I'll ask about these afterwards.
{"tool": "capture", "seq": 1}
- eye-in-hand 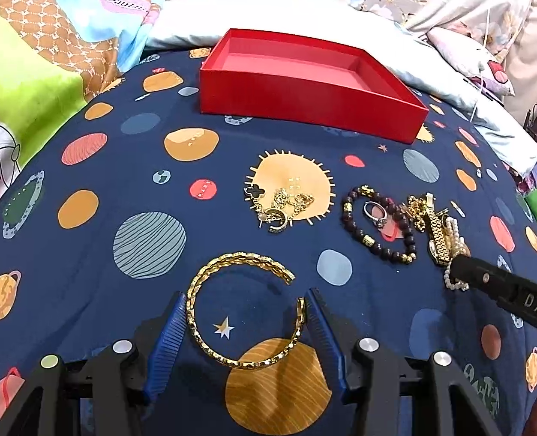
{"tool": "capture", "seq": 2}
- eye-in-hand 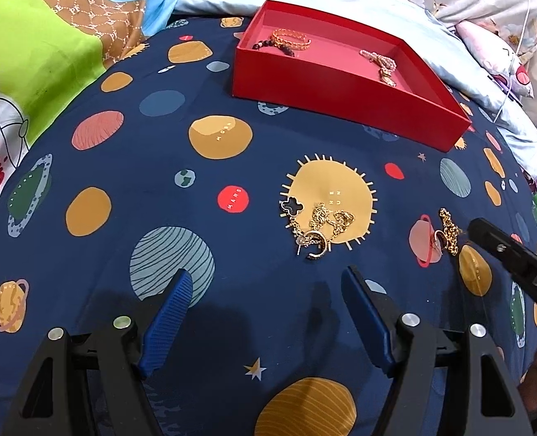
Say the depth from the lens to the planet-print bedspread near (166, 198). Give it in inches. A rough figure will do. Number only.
6
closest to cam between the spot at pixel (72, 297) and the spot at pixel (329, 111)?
spot at pixel (72, 297)
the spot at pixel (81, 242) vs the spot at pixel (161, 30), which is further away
spot at pixel (161, 30)
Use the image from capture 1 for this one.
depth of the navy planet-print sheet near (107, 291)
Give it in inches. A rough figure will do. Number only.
5
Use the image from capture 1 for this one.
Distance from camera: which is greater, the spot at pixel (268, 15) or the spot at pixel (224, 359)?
spot at pixel (268, 15)
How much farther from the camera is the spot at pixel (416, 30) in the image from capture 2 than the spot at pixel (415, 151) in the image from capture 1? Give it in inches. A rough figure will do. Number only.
10
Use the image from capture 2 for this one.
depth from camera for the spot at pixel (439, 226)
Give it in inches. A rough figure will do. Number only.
7
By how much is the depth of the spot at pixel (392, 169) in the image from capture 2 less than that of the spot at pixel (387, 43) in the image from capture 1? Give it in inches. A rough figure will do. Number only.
17
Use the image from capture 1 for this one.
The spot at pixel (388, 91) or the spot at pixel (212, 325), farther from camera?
spot at pixel (388, 91)
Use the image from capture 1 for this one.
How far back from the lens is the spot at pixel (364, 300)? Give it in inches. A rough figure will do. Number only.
6
